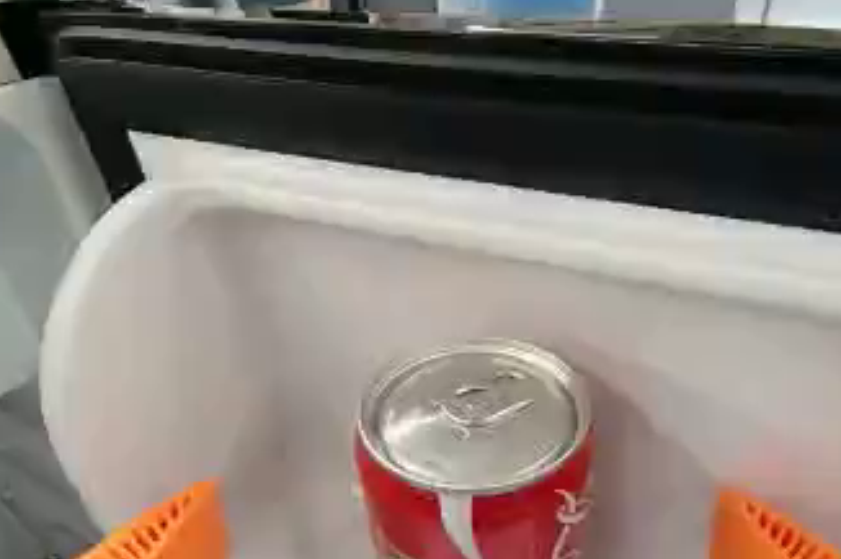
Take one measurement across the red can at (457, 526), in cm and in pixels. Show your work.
True size ≈ 4.8 cm
Endpoints: (372, 526), (579, 526)
Size in the image = 579 - 372 = 207 px
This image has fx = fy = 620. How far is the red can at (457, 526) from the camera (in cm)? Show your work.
Depth = focal length · true size / size in the image = 620 · 4.8 / 207 = 14.4 cm
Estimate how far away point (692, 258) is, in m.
0.13
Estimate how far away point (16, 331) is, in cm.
30.3
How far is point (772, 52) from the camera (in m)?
0.12
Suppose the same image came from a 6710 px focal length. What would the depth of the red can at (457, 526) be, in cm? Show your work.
Depth = focal length · true size / size in the image = 6710 · 4.8 / 207 = 155.6 cm
